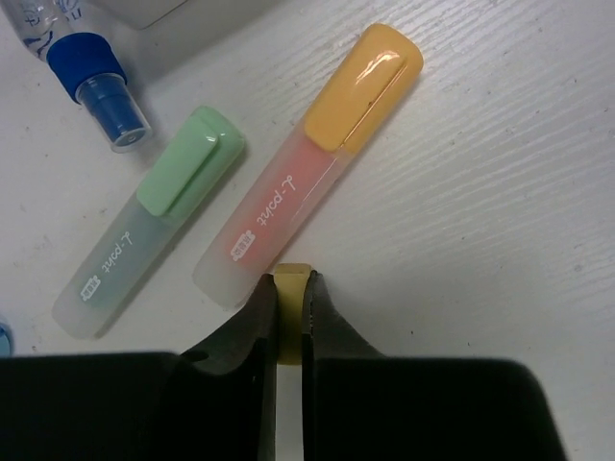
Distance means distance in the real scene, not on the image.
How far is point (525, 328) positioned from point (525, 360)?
12mm

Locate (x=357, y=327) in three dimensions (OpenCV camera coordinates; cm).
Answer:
(1.9, 3.7, 15.0)

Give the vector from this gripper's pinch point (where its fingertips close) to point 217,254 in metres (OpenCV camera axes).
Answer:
(-0.033, -0.010, 0.009)

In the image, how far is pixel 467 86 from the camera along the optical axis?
0.131 metres

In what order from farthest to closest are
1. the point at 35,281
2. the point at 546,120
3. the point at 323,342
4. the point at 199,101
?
the point at 35,281
the point at 199,101
the point at 546,120
the point at 323,342

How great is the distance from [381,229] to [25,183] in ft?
0.542

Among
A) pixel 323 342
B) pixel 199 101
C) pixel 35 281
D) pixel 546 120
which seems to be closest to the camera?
pixel 323 342

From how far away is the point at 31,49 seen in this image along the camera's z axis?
0.453ft

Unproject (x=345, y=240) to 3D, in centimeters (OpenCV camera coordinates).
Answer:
(1.4, 0.3, 14.6)

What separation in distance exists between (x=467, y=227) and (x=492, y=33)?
0.218 feet

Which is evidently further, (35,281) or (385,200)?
(35,281)

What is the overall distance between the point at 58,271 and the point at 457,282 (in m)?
0.178

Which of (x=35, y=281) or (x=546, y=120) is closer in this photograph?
(x=546, y=120)

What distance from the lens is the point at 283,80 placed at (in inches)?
5.68

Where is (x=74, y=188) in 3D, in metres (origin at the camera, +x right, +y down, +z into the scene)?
(-0.107, -0.020, 0.171)

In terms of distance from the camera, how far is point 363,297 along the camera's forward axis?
0.148m

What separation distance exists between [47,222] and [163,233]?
69 mm

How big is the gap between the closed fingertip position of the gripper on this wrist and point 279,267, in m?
0.009

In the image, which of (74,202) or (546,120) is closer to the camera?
(546,120)

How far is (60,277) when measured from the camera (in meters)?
0.178

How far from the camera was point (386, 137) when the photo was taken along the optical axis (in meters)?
0.139

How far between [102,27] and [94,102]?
0.041 m

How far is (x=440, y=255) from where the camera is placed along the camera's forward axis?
0.139 m

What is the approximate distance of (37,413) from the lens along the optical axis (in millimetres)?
30

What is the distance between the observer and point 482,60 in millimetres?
129

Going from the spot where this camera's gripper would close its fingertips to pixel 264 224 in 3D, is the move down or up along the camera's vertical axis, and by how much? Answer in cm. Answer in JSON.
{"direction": "up", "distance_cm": 2.3}

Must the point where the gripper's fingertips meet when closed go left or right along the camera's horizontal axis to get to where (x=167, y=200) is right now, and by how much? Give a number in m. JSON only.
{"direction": "left", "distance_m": 0.048}
